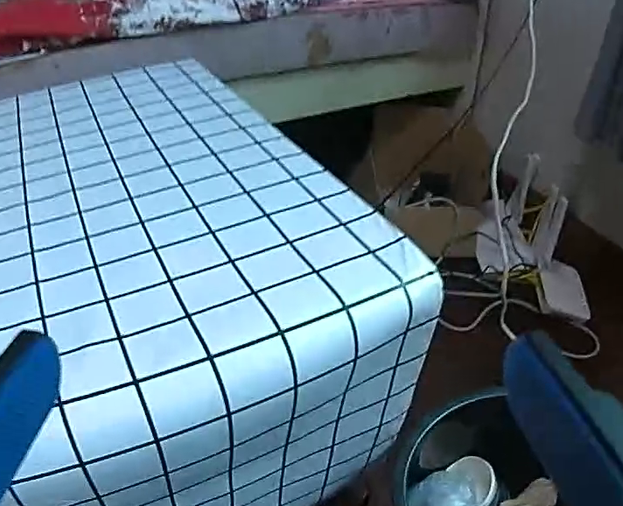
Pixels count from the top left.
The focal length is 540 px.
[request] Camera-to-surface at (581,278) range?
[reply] Approximately 1038 mm.
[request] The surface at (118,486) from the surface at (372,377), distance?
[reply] Approximately 191 mm.
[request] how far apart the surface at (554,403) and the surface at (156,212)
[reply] Approximately 373 mm.
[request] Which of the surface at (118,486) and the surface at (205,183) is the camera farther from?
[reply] The surface at (205,183).
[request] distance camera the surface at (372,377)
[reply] Approximately 383 mm.
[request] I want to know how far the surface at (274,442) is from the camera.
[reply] Approximately 360 mm.
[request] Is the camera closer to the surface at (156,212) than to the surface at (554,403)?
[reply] No.
